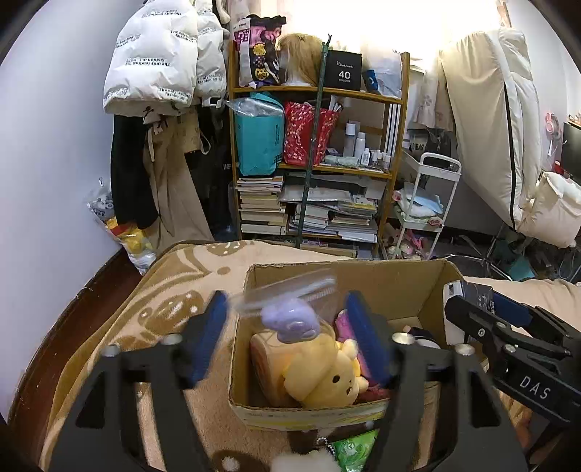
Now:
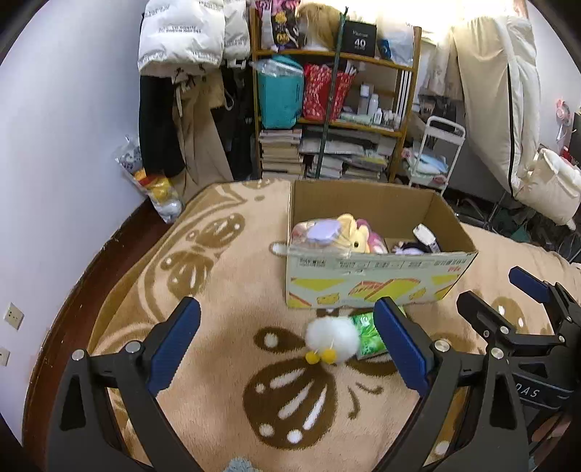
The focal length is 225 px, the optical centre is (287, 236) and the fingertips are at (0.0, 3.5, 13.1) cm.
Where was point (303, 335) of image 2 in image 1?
[269, 465]
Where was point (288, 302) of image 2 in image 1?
[248, 427]
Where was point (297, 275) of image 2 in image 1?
[250, 419]
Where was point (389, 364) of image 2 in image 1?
out of view
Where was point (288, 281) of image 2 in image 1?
[240, 420]
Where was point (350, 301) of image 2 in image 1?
[332, 425]
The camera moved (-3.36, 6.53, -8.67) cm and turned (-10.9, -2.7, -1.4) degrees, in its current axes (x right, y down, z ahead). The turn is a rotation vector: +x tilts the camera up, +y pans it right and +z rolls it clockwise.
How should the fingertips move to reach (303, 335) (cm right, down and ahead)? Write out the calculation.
Same point in image 1: (269, 465)
Lens distortion: too large to triangulate
Estimated depth ≈ 25.7 cm
Right of the camera ≈ 2.0 cm
Down from the camera ≈ 12.2 cm
From the fingertips = (right, down, depth) − fingertips = (2.0, 12.2, 25.7) − (0.0, 3.5, 13.1) = (2.0, 8.7, 12.6) cm
If I closed now, would that point be between the fingertips? no
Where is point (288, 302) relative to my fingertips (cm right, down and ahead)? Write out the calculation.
Same point in image 1: (248, 427)
Lens distortion: too large to triangulate
Estimated depth ≈ 27.1 cm
Right of the camera ≈ 0.1 cm
Down from the camera ≈ 8.1 cm
From the fingertips = (right, down, depth) − fingertips = (0.1, 8.1, 27.1) − (0.0, 3.5, 13.1) = (0.1, 4.6, 14.0) cm
If I closed now, would that point be between the fingertips? no
